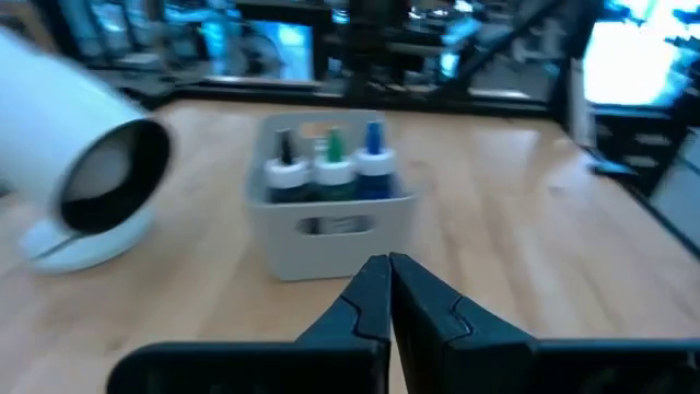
Q1. I'd like the distance from the camera to pixel column 616, row 82.
A1. 24.4 inches

Q2. From the camera's viewpoint, is pixel column 504, row 265 closer in than pixel column 102, row 378? True or false?
A2. False

Q3. Using depth, how far is pixel column 616, row 82 from pixel column 504, row 265?
A3. 20.5 inches

Q4. Is pixel column 198, row 212 out past 20 inches from the camera? True or false?
A4. False

Q5. Using depth, how far is pixel column 447, row 242 from pixel column 198, row 212?
A5. 10.2 inches

Q6. Tell me the distance between pixel column 43, row 251 and pixel column 102, row 378.
A6. 5.9 inches

Q7. Depth-wise, pixel column 613, row 309 or pixel column 447, row 242: which comes first?
A7. Pixel column 613, row 309

